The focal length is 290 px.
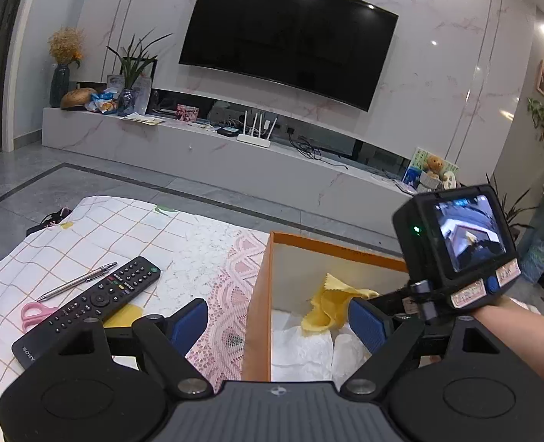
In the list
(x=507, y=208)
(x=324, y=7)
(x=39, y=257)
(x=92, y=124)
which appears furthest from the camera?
(x=507, y=208)

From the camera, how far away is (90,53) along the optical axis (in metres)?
1.55

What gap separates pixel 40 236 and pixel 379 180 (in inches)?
68.94

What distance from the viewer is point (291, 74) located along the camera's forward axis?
1.53 m

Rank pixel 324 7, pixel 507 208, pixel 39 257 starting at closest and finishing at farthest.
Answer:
pixel 39 257 < pixel 324 7 < pixel 507 208

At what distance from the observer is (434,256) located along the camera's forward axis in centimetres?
15.3

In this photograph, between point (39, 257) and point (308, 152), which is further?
point (308, 152)

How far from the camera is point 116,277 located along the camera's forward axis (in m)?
0.32

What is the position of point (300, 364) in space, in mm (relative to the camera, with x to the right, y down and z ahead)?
(31, 160, 295)

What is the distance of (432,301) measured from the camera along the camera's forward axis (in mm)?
151

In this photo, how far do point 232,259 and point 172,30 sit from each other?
178.1 cm

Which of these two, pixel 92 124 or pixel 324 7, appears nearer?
pixel 324 7

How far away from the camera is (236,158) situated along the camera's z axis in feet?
5.33

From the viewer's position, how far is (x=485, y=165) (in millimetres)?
1725

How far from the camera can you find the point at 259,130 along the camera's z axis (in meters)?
1.72

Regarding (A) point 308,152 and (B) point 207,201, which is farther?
(A) point 308,152

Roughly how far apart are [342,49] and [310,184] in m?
0.84

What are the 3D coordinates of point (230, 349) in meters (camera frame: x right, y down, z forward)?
(-0.047, 0.141, 0.295)

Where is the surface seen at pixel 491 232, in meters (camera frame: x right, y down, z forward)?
(0.147, 0.006, 0.153)

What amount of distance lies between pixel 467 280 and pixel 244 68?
1694 mm

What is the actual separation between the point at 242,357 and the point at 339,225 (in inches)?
57.90

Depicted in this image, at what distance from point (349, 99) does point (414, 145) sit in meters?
0.58

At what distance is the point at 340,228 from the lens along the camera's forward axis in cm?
166.5
